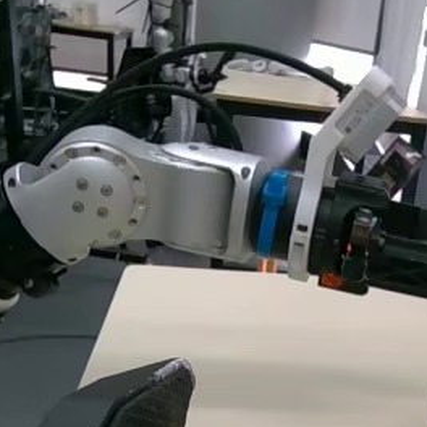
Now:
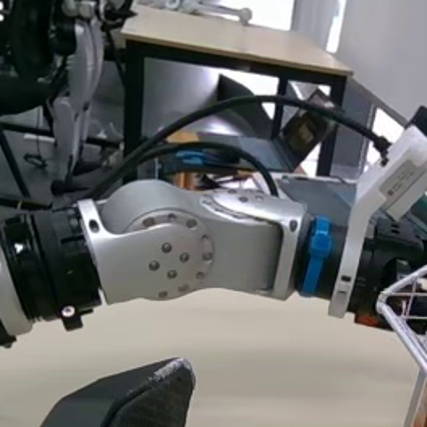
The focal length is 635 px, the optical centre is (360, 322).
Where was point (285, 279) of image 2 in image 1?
moved
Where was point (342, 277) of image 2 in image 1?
moved
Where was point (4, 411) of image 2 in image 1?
out of view
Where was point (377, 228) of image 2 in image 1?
moved
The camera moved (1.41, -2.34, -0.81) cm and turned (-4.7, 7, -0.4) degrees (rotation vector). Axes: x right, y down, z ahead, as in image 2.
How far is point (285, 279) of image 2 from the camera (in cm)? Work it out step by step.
Match in image 1: it moved, so can't triangulate
Depth by eye ≈ 38.9 cm
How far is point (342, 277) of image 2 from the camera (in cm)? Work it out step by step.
Match in image 1: it moved, so can't triangulate
Depth by eye ≈ 37.9 cm
